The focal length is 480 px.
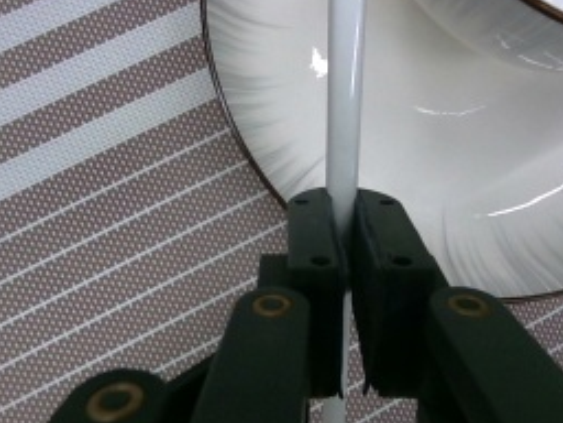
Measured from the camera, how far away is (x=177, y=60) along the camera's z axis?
6.61 inches

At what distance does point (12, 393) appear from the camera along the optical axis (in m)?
0.17

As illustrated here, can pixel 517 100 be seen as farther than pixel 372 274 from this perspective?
Yes

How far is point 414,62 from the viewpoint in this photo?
6.52 inches

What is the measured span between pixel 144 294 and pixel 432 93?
12.3 centimetres

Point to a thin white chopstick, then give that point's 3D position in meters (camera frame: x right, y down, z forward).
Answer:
[344,67], at (0.011, -0.026, 0.084)

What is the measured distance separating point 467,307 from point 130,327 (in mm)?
128

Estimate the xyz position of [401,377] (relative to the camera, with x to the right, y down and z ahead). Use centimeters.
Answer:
(2.0, 2.8, 7.9)

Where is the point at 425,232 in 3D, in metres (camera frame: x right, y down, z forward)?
(0.049, 0.007, 0.161)

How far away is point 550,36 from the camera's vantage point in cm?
10.4

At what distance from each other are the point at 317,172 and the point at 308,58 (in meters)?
0.04

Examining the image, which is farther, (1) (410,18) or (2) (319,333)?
(1) (410,18)

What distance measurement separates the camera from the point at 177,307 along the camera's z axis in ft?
0.56

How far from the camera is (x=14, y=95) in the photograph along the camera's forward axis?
6.51 inches

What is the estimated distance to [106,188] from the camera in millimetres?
167

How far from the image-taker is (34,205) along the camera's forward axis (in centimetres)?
16.6

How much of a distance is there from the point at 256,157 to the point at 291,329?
79 mm

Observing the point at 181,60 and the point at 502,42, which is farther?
the point at 181,60
